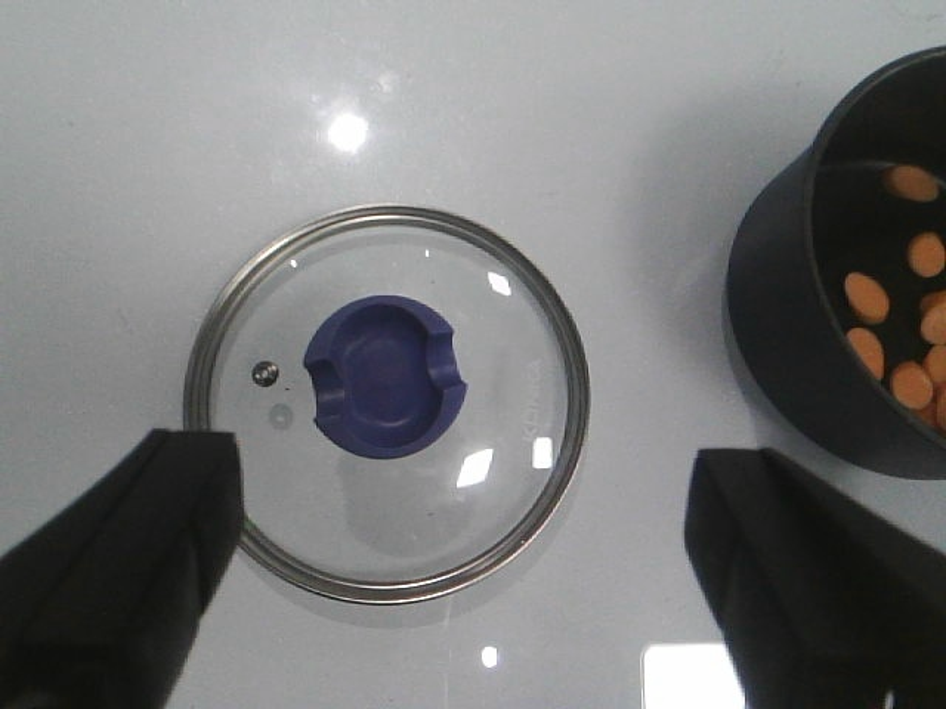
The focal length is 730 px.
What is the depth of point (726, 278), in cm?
34.7
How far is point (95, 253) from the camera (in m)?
0.329
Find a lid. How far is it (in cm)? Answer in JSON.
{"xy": [389, 361], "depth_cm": 27.8}
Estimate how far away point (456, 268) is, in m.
0.339
